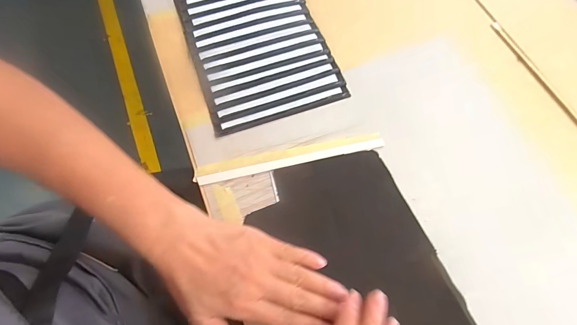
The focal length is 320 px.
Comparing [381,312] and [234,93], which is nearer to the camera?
[381,312]

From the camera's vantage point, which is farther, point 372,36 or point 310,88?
point 372,36

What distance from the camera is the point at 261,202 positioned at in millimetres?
343

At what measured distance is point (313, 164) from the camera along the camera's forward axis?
35.8 cm

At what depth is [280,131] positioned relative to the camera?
14.83 inches

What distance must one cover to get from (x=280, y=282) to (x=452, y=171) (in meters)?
0.239

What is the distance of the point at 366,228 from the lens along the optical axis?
331 millimetres

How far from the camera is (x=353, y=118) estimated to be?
0.388 meters

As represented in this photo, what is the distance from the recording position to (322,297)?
28.8cm

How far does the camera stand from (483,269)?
0.326 m

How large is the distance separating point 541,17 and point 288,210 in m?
0.648

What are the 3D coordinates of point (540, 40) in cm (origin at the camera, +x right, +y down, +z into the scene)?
(50.6, -24.5, 63.5)

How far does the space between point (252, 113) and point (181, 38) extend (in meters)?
0.151

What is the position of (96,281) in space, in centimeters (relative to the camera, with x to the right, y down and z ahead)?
(-20.3, 12.6, 33.4)

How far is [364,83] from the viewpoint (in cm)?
41.1

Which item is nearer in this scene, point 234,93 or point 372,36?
point 234,93

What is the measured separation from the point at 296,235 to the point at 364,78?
22.5cm

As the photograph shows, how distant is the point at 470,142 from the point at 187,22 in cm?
39.8

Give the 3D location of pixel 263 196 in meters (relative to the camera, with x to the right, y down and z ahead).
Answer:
(-0.027, 0.037, 0.346)

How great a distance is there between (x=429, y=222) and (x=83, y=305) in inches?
14.11

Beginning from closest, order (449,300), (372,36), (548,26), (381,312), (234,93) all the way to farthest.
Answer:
(381,312)
(449,300)
(234,93)
(372,36)
(548,26)

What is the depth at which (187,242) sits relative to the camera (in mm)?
270

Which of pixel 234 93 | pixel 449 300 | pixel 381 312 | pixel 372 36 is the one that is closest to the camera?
pixel 381 312
